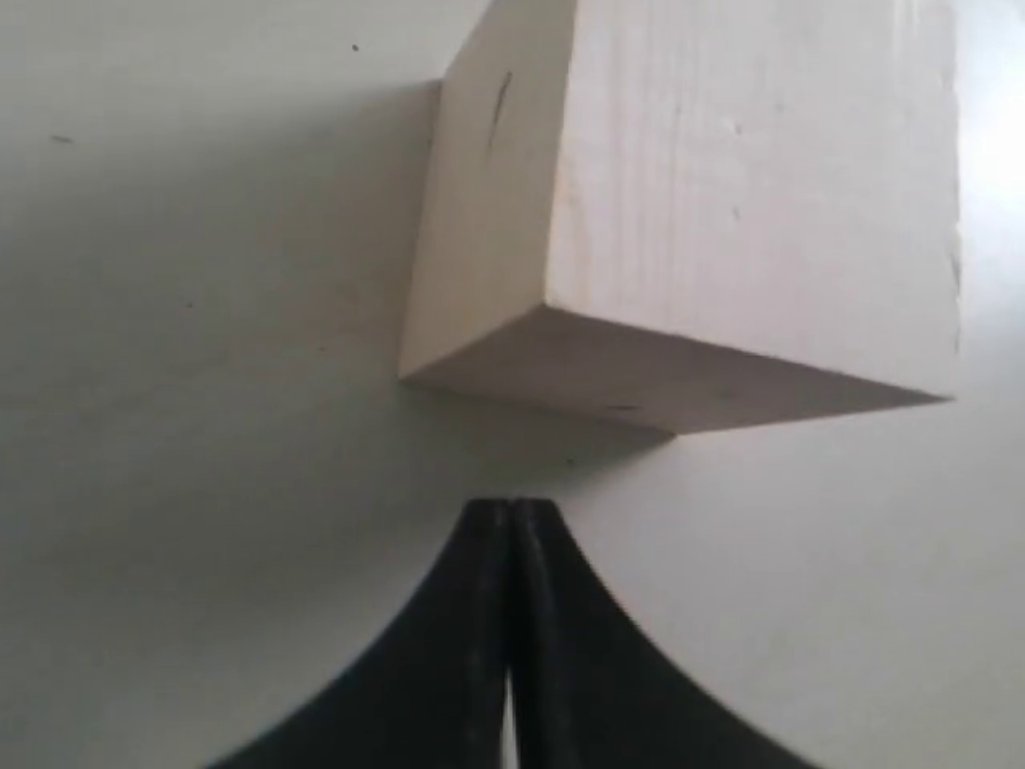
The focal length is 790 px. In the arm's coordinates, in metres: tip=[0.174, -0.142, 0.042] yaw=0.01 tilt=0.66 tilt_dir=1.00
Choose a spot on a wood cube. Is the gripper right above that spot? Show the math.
Wood cube: at (689, 231)
Spot straight below the gripper: (409, 536)
Offset right in the picture ≈ 0.020 m
Offset up in the picture ≈ 0.049 m
Picture right, in the arm's axes = (cos(yaw), sin(yaw)) = (cos(0.01), sin(0.01)) = (1.000, 0.010)
Picture up, in the arm's axes = (-sin(yaw), cos(yaw)) = (-0.010, 1.000)
Move = offset right · picture right + offset up · picture up = 0.020 · (1.000, 0.010) + 0.049 · (-0.010, 1.000) = (0.020, 0.049) m
Goal = tip + move = (0.174, -0.142) + (0.020, 0.049) = (0.194, -0.093) m
Length of the move = √(0.020² + 0.049²) = 0.053 m
Lined up (within 0.02 m)? 0.053 ≥ 0.02, so no
